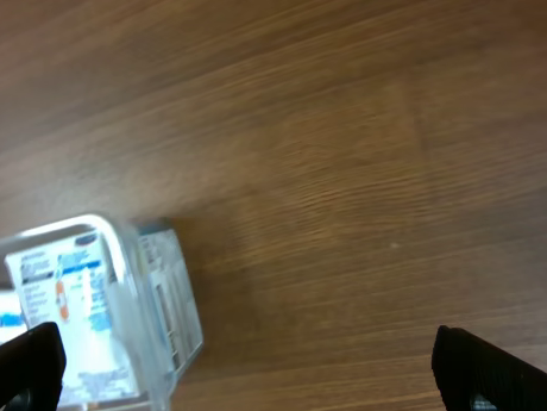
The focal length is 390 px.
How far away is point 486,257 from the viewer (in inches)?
10.54

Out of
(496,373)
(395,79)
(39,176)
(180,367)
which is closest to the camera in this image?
(496,373)

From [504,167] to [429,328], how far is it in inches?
4.77

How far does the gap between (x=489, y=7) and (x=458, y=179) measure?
0.381 feet

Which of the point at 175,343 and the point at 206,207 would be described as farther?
the point at 206,207

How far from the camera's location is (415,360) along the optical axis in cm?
27.9

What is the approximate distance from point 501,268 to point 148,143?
274 mm

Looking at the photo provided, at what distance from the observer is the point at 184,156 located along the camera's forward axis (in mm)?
301

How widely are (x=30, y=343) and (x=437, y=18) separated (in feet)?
0.966

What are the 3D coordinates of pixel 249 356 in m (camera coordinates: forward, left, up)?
(0.299, 0.019, -0.117)

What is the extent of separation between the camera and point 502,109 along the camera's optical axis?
26.2 centimetres

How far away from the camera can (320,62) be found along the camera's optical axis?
28.1cm

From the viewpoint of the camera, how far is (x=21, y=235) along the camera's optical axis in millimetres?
324

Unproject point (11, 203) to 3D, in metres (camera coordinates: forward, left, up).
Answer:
(0.330, 0.232, 0.002)

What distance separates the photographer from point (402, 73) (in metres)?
0.272

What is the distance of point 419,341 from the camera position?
0.278 metres

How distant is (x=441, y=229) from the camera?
0.272 meters

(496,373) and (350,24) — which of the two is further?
(350,24)

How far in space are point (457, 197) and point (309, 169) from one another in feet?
0.338

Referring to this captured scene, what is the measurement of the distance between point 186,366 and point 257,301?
0.068 metres

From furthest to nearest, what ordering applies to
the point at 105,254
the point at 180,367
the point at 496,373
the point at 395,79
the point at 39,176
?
the point at 39,176 → the point at 395,79 → the point at 180,367 → the point at 105,254 → the point at 496,373

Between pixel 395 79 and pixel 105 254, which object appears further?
pixel 395 79

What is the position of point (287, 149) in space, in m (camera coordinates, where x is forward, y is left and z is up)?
(0.287, -0.010, 0.042)
